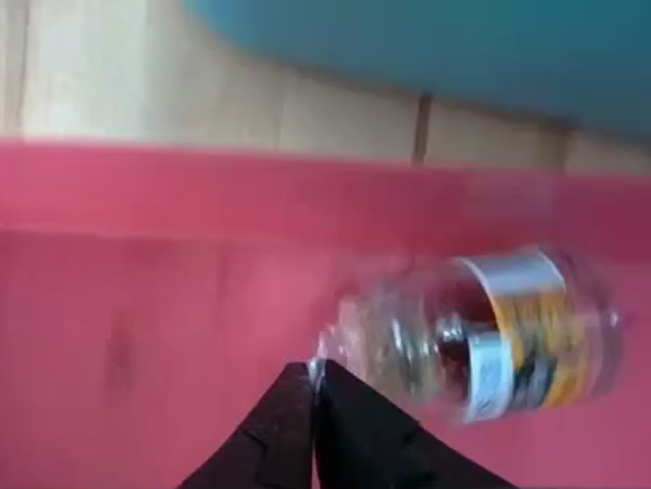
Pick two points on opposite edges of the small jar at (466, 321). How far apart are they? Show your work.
True size ≈ 3.9 cm
Opposite edges: (457, 258), (480, 419)
Apparent size = √((480 − 457)² + (419 − 258)²) = 163 px
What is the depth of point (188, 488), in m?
0.059
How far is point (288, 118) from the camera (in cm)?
15.1
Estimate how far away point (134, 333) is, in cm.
15.1
